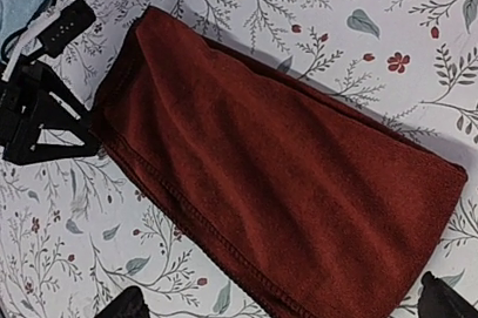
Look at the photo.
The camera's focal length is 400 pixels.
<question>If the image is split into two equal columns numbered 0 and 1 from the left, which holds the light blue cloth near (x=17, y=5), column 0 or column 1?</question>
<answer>column 0</answer>
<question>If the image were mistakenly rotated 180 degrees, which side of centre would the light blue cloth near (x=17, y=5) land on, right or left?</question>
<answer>right</answer>
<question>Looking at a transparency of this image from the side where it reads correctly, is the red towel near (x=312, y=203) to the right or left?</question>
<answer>right</answer>
